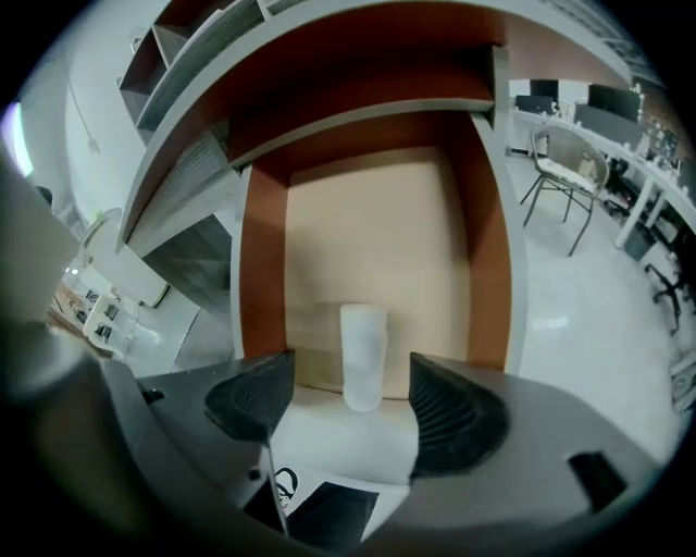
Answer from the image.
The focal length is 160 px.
teleop here, will the small translucent white cylinder fit between the pads at 0.7 in open? Return a boolean. Answer: False
Camera distance of the small translucent white cylinder? Tell me briefly. Answer: The small translucent white cylinder lies at roughly 3.9 in from the camera.
